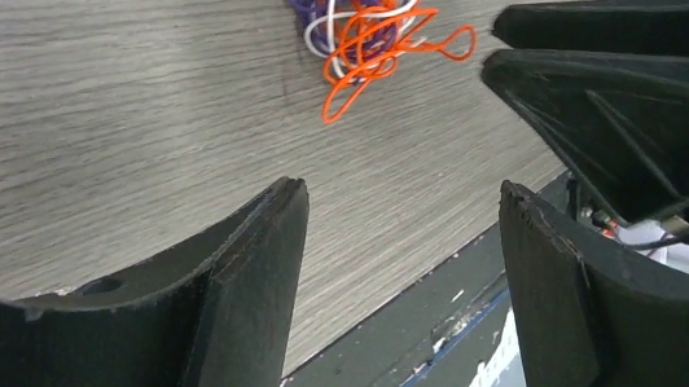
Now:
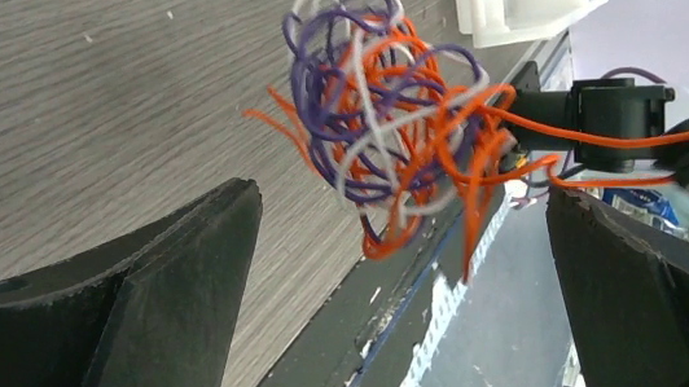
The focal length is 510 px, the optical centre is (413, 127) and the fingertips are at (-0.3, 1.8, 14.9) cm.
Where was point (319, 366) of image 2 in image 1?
[398, 341]
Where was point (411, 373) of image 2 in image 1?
out of view
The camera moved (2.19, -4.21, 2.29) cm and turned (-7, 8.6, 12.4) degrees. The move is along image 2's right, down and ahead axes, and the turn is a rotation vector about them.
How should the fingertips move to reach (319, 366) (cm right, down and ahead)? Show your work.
Match in image 1: (398, 341)
Lens distortion: small
Corrected for the turn = (398, 341) rotated by (7, -8.6, -12.4) degrees = (362, 279)
Disparity in y = 279 − 366 = -87 px
Pixels from centre = 279 − 127 = 152 px
Depth = (focal length × move down − pixels from centre × move ahead) / disparity = (510 × (-4.21) − 152 × 2.29) / (-87) = (-2147.1 − 348.08) / (-87) = -2495.18 / (-87) = 28.7 cm
Right of the camera ≈ -5.3 cm
Down from the camera ≈ 13.6 cm
Offset = (right, down, depth) − fingertips = (-5.3, 13.6, 28.7) − (-0.3, 1.8, 14.9) = (-5.0, 11.8, 13.8) cm
If I closed now, would that point be between the fingertips? no
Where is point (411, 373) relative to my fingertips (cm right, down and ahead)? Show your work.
Match in image 1: out of view, so can't triangulate
Estimated depth ≈ 36.6 cm
Right of the camera ≈ -0.1 cm
Down from the camera ≈ 17.8 cm
Offset = (right, down, depth) − fingertips = (-0.1, 17.8, 36.6) − (-0.3, 1.8, 14.9) = (0.2, 16.0, 21.7) cm
If I closed now, would that point be between the fingertips? no
